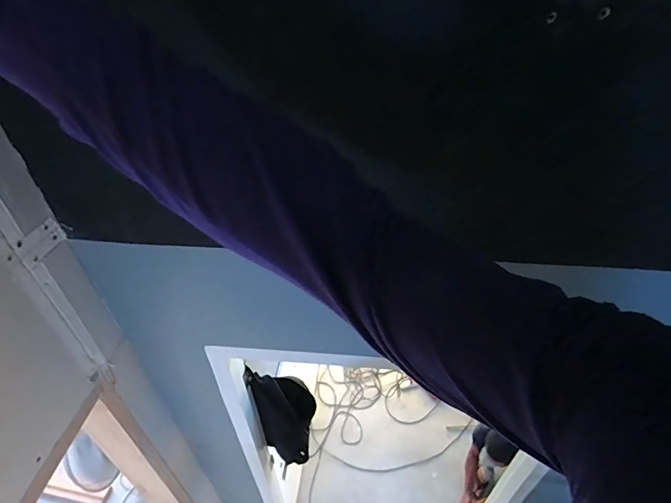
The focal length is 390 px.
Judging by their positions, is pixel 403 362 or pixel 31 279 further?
pixel 31 279

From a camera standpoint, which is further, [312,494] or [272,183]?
[312,494]

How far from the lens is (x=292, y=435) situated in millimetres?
1225

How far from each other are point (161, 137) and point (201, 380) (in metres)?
0.928

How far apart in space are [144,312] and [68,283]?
174mm

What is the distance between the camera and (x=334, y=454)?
2.630m

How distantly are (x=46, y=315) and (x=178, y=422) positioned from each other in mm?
577

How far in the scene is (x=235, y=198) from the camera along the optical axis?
0.246 metres

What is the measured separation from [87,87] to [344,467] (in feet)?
9.295

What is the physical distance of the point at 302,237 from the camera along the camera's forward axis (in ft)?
0.824

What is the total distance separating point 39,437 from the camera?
66.3 cm

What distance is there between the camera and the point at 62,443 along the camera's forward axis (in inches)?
27.15

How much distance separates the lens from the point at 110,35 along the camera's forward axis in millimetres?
205

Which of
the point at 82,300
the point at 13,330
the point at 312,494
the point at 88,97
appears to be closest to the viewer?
the point at 88,97

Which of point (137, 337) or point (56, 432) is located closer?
point (56, 432)

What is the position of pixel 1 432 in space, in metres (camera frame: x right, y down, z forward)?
(-0.537, 0.291, 0.627)

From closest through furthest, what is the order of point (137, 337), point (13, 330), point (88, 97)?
point (88, 97) < point (13, 330) < point (137, 337)

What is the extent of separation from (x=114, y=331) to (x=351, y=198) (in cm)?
76.0

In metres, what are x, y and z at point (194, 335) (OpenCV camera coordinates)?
(-0.333, 0.197, 0.918)

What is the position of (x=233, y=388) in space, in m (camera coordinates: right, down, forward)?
(-0.248, 0.331, 0.945)

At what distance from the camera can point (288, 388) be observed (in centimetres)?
117.0

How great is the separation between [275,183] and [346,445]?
274.7 centimetres

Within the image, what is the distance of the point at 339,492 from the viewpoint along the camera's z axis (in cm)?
251.8
